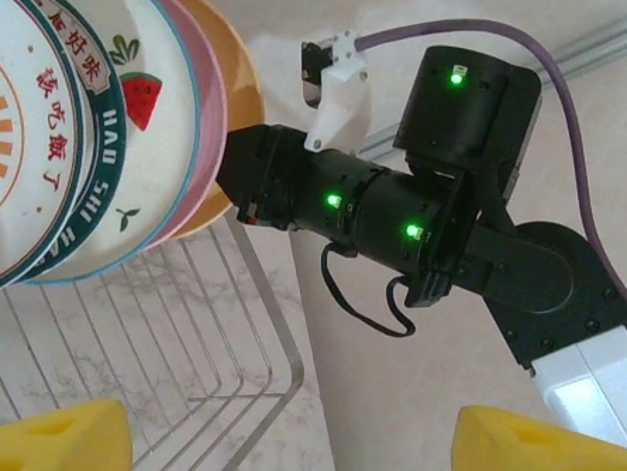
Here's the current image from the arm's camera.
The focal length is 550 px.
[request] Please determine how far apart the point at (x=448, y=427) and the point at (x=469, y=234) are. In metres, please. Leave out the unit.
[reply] 0.497
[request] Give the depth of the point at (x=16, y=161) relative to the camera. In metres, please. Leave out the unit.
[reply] 0.283
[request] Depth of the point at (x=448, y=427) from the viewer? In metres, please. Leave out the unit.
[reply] 0.725
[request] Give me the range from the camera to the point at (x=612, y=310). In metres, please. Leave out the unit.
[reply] 0.289
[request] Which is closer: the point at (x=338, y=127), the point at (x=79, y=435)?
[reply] point at (x=79, y=435)
